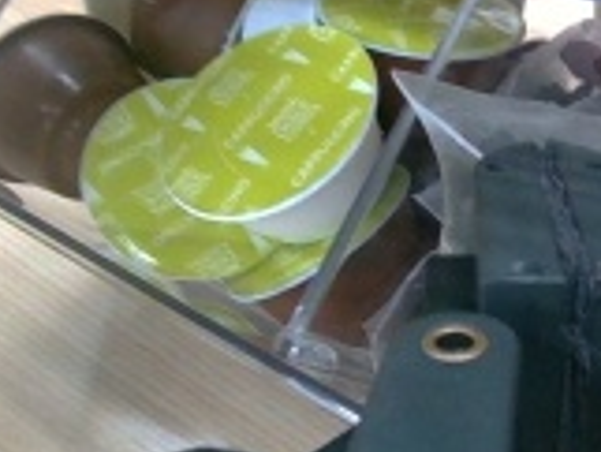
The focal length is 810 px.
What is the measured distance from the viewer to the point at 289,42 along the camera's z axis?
0.194 m

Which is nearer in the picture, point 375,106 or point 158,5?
point 375,106

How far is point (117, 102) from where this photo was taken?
0.224 m

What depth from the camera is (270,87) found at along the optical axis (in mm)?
189

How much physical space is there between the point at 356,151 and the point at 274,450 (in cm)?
10.2

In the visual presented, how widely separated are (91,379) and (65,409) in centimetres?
1.1

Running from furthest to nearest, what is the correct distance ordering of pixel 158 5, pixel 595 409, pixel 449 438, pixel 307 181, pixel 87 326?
pixel 87 326
pixel 158 5
pixel 307 181
pixel 595 409
pixel 449 438

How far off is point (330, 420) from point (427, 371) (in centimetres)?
18.2

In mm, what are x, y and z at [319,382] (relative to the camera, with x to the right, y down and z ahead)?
(4, 29, 155)

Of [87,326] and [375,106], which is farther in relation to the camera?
[87,326]

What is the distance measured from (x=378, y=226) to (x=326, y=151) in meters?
0.024

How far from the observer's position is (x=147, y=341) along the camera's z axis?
10.67 inches

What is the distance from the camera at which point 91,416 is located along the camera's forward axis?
0.257 metres

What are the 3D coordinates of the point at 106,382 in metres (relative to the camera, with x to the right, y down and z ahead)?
(-0.056, 0.046, 0.264)

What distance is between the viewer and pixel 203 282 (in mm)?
189

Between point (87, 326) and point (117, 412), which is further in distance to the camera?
point (87, 326)

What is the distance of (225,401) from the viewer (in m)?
0.249

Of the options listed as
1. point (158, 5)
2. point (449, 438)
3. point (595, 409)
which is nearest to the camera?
point (449, 438)

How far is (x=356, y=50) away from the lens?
183 mm

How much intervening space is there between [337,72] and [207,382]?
0.375ft

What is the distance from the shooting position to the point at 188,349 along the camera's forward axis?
0.873 ft

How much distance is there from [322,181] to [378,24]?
48 millimetres

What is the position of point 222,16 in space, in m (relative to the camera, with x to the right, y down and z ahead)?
(-0.021, -0.059, 0.233)
